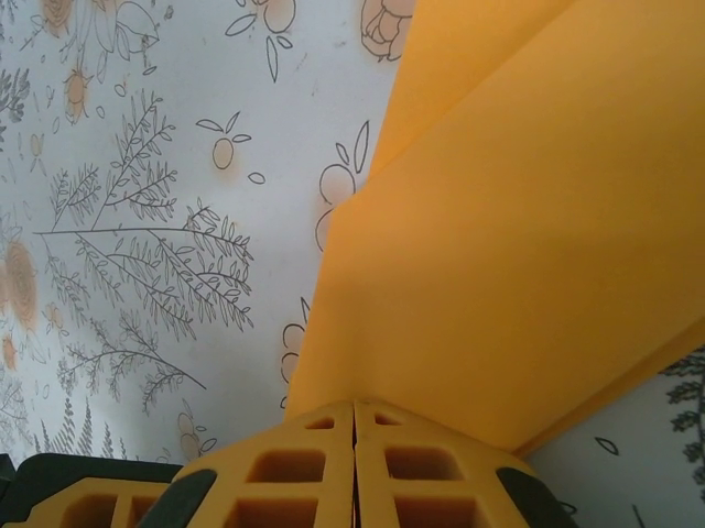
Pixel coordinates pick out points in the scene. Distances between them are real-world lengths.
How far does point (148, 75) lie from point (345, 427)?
0.118 m

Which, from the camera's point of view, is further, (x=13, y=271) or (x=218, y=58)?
(x=13, y=271)

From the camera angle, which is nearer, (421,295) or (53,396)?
(421,295)

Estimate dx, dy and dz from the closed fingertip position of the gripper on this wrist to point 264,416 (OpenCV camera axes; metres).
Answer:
(-0.024, 0.007, 0.022)

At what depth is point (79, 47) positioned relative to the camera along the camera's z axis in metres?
0.154

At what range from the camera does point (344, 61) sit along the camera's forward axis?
87 mm

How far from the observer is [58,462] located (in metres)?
0.104

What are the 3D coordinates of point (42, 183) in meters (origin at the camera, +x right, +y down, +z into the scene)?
(-0.137, -0.035, 0.190)

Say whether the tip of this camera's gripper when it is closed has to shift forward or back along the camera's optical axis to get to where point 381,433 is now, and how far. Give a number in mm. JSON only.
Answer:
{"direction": "back", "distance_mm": 19}

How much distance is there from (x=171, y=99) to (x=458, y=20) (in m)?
0.089

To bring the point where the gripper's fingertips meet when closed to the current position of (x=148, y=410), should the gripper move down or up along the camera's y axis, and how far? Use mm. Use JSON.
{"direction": "down", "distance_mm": 19}

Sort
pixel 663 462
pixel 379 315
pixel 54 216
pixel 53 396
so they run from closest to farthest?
pixel 663 462, pixel 379 315, pixel 54 216, pixel 53 396

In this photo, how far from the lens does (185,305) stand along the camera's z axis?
0.132m

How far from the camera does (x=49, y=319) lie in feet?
0.671

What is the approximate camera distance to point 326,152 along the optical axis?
93mm

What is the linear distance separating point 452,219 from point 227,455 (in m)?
0.052

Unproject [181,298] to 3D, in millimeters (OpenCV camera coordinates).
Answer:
(-53, 11, 133)

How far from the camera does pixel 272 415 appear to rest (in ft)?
0.371

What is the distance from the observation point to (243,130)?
0.352 ft

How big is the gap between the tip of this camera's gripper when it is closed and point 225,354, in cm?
4.8

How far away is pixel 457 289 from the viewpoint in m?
0.072

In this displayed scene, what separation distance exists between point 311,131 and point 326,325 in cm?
4.2

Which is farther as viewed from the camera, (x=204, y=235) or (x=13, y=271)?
(x=13, y=271)

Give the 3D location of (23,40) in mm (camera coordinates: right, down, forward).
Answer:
(-140, -95, 183)

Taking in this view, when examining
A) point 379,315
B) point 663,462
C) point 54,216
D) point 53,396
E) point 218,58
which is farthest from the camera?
point 53,396

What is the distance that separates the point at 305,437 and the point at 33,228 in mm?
198
